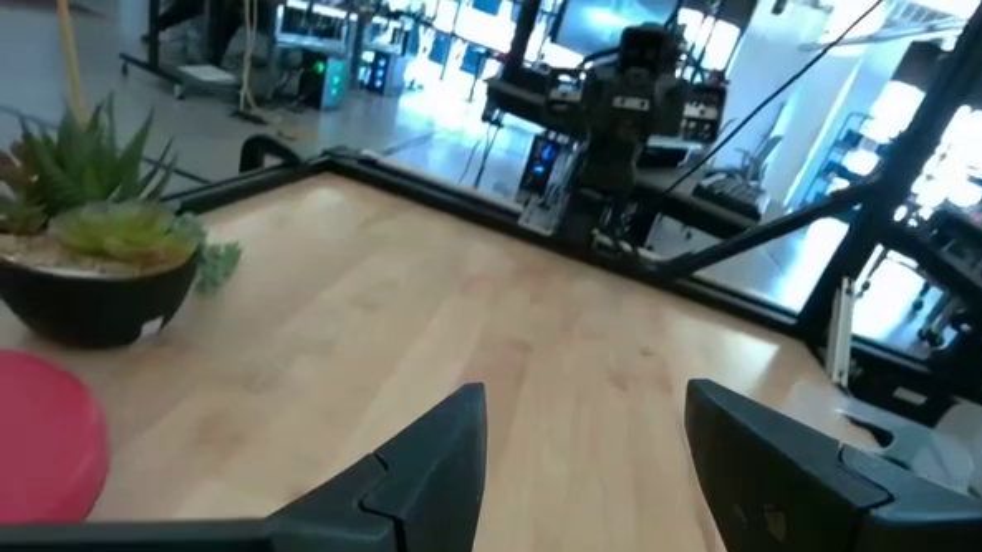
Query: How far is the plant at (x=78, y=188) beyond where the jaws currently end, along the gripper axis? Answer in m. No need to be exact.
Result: 0.21 m.
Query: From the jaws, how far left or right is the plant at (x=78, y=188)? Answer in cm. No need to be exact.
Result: Left: 27 cm.
